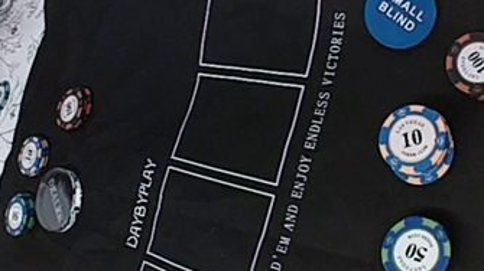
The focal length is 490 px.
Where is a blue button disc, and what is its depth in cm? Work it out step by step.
Position in the image: (400, 12)
Endpoints: (364, 12), (435, 12)
Size in pixels = 435 - 364 = 71 px
Actual size ≈ 4.7 cm
Distance from the camera = focal length × actual size / size in pixels = 490 × 4.7 / 71 = 32.4 cm
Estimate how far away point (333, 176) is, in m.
0.308
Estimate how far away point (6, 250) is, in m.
0.447
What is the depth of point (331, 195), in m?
0.305
